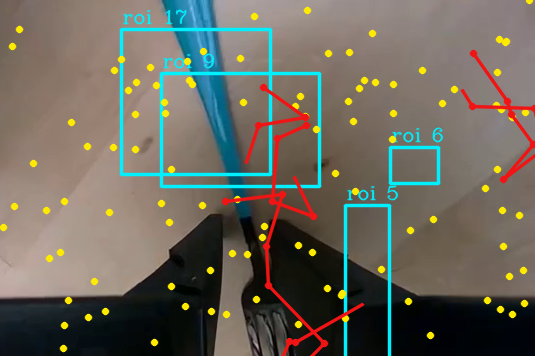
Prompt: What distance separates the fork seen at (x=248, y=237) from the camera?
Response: 10.1 cm.

